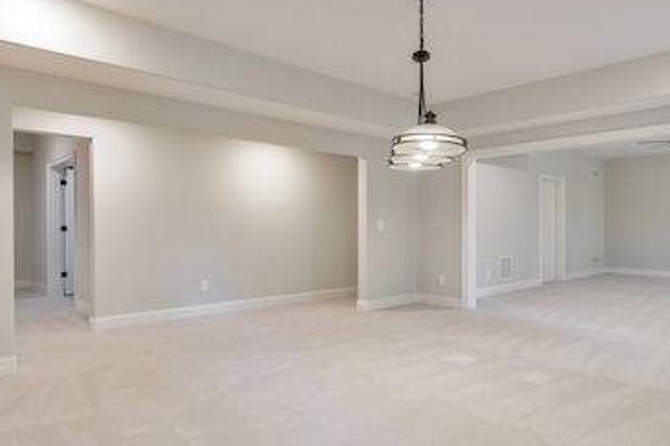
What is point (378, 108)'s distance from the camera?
564 centimetres

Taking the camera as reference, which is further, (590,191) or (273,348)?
(590,191)

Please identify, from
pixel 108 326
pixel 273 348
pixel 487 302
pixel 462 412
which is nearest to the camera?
pixel 462 412

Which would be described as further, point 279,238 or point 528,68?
point 279,238

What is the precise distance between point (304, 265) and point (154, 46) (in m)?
4.17

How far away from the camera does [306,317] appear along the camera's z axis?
6119mm

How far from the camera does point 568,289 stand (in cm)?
781

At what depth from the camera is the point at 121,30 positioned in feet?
12.7

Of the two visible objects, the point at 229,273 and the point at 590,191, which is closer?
the point at 229,273

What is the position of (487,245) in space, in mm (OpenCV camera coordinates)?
(2562, 377, 7503)

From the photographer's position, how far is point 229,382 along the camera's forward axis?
3615 millimetres

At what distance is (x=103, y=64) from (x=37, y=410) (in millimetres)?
2489

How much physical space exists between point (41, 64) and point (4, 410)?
253cm

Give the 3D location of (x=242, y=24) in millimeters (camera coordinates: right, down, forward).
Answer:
(-710, -1601, 3907)

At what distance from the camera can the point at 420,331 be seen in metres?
5.07

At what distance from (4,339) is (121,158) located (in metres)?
2.56

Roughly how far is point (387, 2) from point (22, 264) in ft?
28.6

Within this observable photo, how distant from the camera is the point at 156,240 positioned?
242 inches

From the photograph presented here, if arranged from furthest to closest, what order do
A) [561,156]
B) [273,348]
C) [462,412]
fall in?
[561,156], [273,348], [462,412]

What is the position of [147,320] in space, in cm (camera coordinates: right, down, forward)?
(-220, 118, 598)

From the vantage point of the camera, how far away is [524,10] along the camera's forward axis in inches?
132

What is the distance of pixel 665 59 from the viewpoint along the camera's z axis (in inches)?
157

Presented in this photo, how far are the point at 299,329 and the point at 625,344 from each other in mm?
3376
